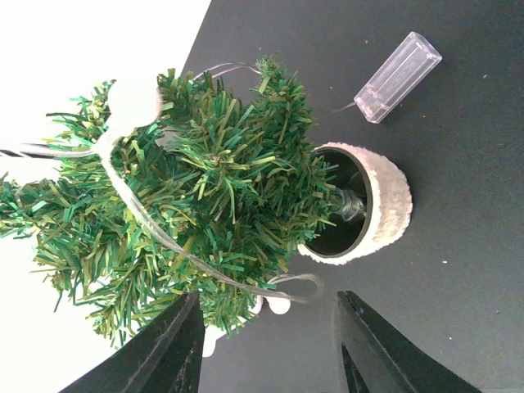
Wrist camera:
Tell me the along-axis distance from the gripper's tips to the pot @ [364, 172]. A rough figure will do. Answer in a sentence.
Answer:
Ignoring sideways offset, the pot @ [364, 172] is ahead of the fingertips along the gripper's pointing direction by 157 millimeters.
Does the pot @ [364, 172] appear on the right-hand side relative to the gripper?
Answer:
Yep
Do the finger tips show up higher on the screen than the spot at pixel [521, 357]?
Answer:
Yep.
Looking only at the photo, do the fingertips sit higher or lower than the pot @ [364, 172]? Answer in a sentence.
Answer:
The fingertips are lower in the photo.
